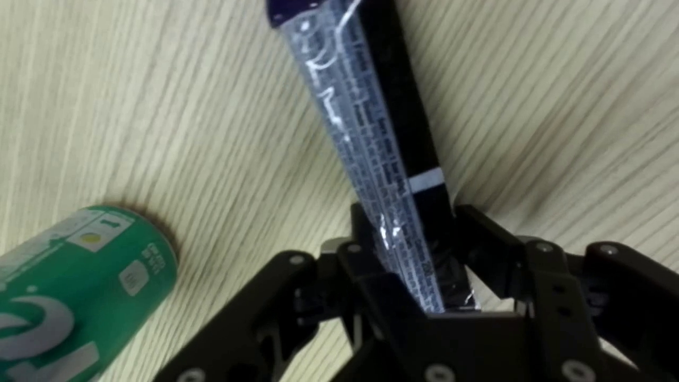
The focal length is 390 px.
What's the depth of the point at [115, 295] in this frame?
5.6 inches
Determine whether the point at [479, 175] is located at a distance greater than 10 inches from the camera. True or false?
False
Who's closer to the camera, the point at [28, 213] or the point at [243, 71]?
The point at [243, 71]
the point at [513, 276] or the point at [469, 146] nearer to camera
The point at [513, 276]
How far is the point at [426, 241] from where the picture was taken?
5.8 inches
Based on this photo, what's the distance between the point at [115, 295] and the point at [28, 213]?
3.4 inches
